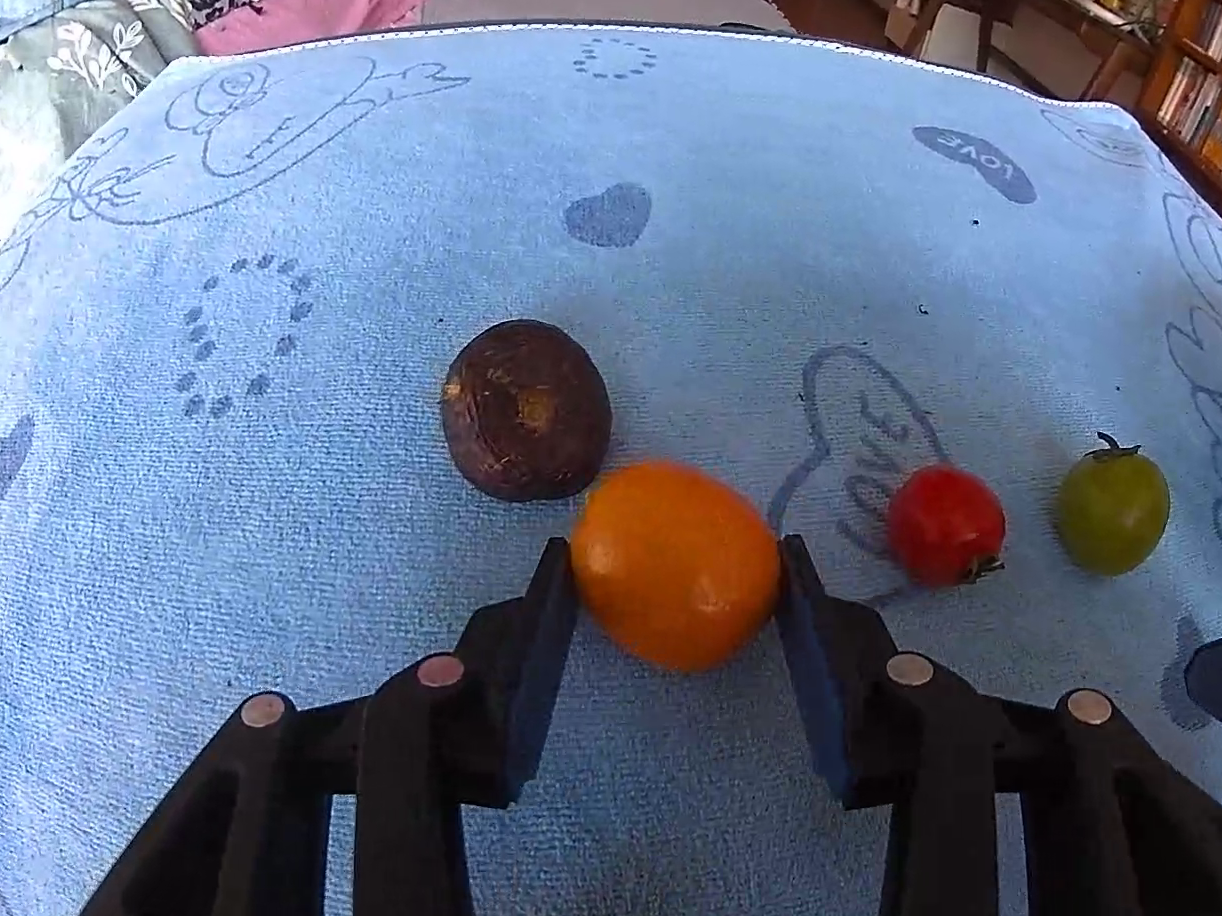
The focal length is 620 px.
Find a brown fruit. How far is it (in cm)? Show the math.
Position in the image: (528, 419)
Opposite edges: (520, 320), (532, 500)
Size in pixels = √((532 - 520)² + (500 - 320)²) = 180 px
Physical size ≈ 4.1 cm
Depth = focal length · physical size / size in pixels = 620 · 4.1 / 180 = 14.1 cm
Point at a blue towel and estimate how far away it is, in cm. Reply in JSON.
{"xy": [172, 483], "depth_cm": 12.1}
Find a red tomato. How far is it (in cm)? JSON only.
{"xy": [944, 519], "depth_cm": 12.8}
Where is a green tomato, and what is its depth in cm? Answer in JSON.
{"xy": [1111, 510], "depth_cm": 13.1}
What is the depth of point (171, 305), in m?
0.155
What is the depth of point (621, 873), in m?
0.092
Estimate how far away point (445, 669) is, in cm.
7.8
